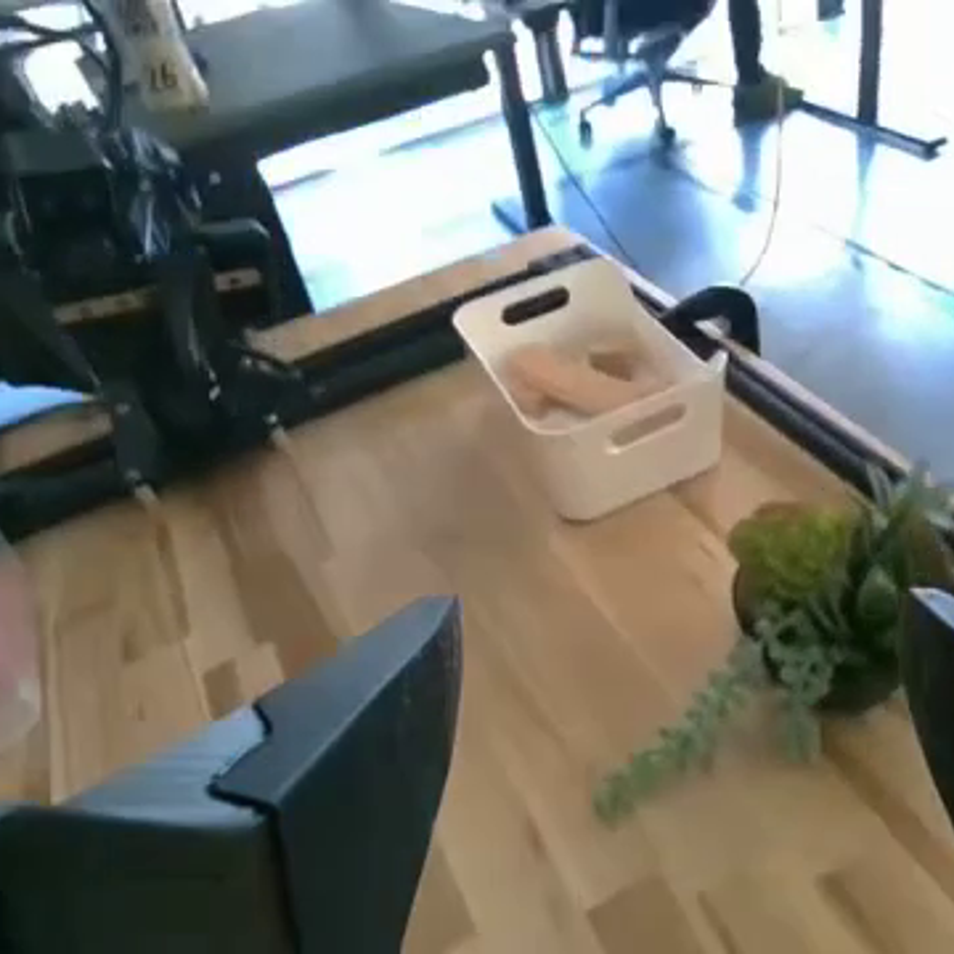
For the white bin located at [618, 454], the width is 13.4 cm.
The white bin located at [618, 454] appears at a camera distance of 54.2 cm.
